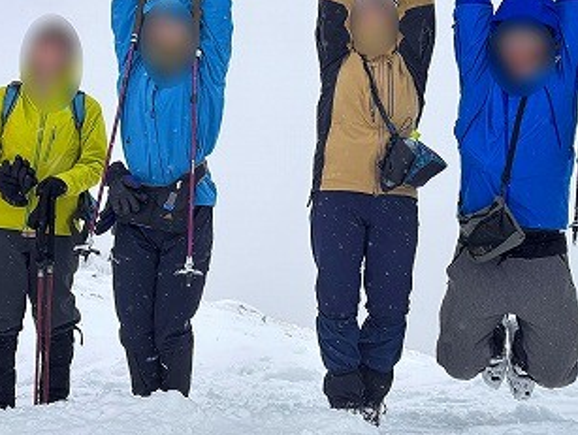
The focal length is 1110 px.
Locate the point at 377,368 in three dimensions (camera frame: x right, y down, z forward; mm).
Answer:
(405, 684, 5080)

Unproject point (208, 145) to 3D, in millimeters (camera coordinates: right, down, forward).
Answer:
(-391, -348, 5382)

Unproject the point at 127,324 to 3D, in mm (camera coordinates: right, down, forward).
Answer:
(-746, 493, 5210)

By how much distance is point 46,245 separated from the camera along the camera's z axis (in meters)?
5.41

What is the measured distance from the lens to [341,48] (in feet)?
17.3

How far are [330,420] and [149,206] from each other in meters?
1.52

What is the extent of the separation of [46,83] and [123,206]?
36.9 inches

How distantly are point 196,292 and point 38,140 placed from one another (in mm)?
1181

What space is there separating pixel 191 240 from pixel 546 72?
1.87 meters

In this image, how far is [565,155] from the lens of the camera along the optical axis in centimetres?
525

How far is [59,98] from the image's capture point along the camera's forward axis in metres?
5.67

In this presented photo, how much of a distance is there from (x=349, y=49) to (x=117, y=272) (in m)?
1.52

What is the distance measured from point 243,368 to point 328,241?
11.7ft

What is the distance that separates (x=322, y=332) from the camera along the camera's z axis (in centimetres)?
498

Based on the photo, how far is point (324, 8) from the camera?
5.26 metres

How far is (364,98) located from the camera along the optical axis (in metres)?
5.19

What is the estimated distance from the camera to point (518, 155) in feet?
17.1

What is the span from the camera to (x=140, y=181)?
530 centimetres
